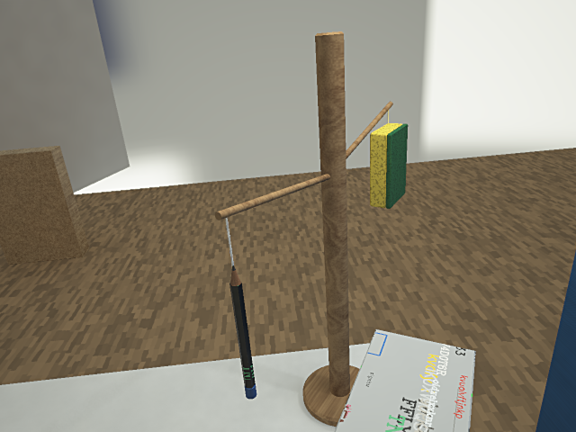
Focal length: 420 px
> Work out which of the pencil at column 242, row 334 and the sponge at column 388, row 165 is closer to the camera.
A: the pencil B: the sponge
A
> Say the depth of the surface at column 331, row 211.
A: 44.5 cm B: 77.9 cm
A
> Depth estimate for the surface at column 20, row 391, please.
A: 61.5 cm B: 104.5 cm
A
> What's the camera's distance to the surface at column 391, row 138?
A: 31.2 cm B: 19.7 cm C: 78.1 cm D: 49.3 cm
D
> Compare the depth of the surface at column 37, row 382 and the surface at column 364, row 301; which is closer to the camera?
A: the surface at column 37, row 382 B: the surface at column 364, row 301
A
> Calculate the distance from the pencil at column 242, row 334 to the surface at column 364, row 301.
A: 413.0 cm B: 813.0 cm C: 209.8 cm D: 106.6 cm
C
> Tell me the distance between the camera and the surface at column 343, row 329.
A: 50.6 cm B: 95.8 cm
A
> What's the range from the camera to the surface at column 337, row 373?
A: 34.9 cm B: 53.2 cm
B
